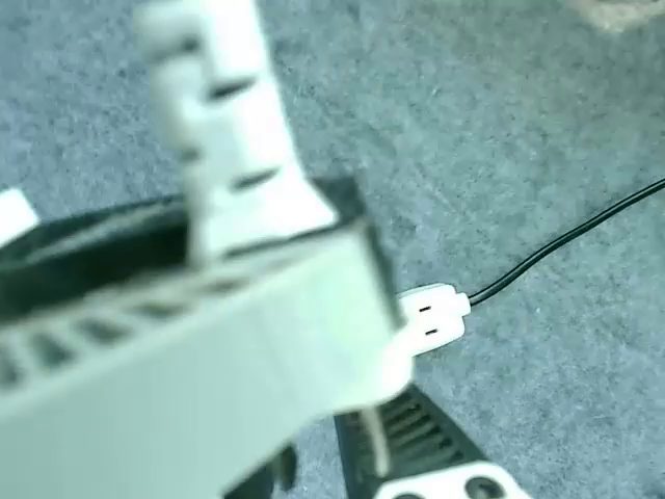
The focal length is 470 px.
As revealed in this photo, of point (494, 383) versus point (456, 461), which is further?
point (494, 383)

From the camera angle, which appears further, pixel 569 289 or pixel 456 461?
pixel 569 289

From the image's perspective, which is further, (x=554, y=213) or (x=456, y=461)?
(x=554, y=213)

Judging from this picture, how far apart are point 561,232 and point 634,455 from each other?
0.435ft

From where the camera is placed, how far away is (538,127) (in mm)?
243

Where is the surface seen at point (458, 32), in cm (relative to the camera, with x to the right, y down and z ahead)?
(5.6, -11.0, 23.7)

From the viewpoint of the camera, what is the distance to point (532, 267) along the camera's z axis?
9.88 inches

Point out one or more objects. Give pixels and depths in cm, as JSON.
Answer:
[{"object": "socket", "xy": [428, 317], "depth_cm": 24.4}]

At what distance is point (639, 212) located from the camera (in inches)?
9.85

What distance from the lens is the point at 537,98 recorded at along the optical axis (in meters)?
0.24

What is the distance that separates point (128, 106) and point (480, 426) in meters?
0.25

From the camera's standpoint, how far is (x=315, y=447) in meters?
0.25

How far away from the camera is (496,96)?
24.1 cm

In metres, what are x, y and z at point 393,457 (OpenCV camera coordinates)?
(0.009, 0.039, 0.087)

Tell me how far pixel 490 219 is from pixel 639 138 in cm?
8.9

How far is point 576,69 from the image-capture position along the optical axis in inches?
9.54

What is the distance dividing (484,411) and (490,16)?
0.21 metres

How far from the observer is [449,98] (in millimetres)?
240
